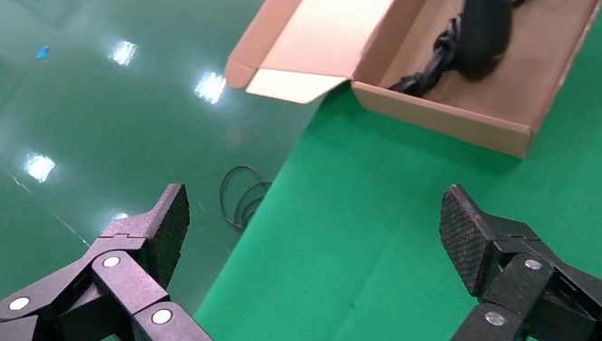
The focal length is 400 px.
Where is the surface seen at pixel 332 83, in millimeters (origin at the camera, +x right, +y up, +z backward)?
(34, 95, -435)

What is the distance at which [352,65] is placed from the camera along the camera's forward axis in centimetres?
44.2

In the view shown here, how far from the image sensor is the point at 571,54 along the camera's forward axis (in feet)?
1.254

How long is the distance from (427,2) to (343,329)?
0.384 m

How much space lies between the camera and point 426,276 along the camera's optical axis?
375 millimetres

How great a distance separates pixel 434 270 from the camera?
0.375 metres

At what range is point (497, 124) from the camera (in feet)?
1.134

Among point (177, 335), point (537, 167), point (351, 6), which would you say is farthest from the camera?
point (351, 6)

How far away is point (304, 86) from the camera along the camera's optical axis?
0.465 metres

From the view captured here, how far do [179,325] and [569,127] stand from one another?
0.407 m

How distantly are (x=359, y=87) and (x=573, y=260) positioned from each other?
0.250 metres

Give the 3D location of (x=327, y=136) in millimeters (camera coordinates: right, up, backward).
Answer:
(31, 39, -466)

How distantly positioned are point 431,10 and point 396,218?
25.3 centimetres

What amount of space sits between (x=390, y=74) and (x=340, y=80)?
6.9 centimetres

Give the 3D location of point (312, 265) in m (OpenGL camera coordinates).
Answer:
(0.012, -0.102, -0.420)

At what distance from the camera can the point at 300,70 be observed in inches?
19.43

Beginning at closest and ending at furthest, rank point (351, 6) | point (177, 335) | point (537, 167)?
point (177, 335)
point (537, 167)
point (351, 6)

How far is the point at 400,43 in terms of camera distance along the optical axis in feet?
1.531

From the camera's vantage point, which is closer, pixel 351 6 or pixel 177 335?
pixel 177 335

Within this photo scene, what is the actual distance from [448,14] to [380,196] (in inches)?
9.00

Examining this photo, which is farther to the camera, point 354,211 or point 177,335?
point 354,211

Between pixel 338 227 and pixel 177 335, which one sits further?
pixel 338 227

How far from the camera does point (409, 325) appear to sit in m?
0.366
